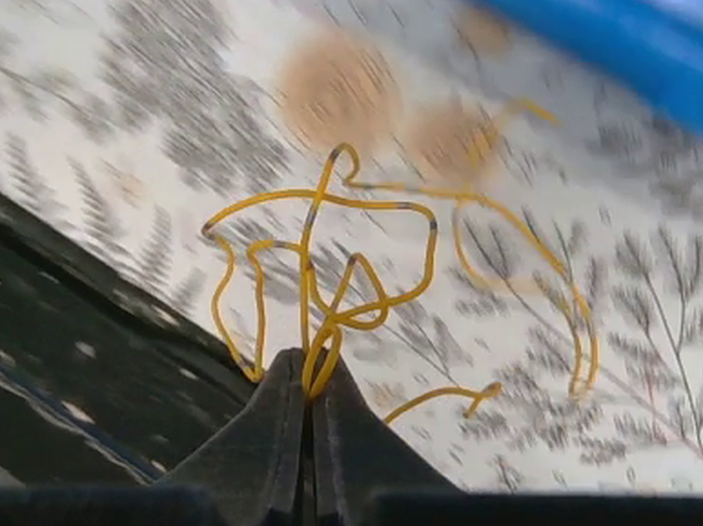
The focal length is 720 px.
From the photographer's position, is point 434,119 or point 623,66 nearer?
point 623,66

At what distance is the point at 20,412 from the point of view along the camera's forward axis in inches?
13.30

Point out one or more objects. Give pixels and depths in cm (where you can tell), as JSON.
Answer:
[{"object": "flowered tabletop", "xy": [99, 64], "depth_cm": 26.4}, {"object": "blue tray", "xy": [609, 30], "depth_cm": 15.9}, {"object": "yellow cable", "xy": [336, 257]}]

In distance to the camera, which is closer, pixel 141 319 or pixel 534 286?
pixel 534 286

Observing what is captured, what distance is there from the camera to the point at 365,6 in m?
0.227

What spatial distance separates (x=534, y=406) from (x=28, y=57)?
231 millimetres

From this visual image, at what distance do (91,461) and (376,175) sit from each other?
201mm

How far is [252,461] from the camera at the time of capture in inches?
3.34

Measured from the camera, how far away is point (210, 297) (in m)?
0.282

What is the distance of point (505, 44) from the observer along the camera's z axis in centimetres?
21.9

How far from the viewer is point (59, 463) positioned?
34.0 cm

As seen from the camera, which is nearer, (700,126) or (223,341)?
(700,126)

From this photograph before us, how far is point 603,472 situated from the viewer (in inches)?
9.98

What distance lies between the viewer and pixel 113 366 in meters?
0.314

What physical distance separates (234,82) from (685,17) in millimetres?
142

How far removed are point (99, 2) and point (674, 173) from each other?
0.666 feet

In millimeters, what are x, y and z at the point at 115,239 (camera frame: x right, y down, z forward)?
(-96, -10, 286)

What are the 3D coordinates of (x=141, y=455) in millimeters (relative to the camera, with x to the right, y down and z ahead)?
(-97, 89, 324)
